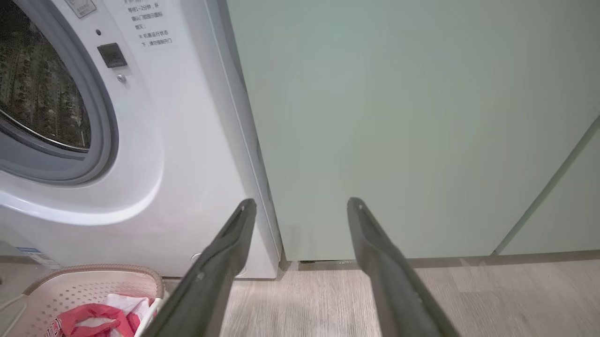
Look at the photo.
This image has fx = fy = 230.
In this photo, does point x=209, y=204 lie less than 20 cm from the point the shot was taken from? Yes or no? no
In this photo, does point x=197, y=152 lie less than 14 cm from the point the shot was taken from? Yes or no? no
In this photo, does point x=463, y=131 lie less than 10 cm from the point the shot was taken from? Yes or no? no
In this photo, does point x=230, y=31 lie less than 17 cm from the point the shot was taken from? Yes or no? no
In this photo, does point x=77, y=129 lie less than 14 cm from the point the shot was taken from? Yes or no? no
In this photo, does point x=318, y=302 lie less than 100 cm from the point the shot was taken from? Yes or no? yes
